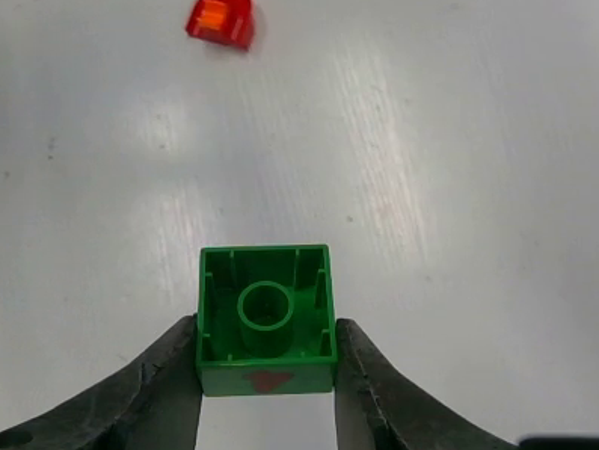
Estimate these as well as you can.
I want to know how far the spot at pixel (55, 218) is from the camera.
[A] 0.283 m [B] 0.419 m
B
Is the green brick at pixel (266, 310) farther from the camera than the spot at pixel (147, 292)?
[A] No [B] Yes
A
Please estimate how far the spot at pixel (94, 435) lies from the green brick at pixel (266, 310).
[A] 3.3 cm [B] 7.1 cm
B
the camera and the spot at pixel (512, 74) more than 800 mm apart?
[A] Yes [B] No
B
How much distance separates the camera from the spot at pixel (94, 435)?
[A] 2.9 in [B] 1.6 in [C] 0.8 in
A
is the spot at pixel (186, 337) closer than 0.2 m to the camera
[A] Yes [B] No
A
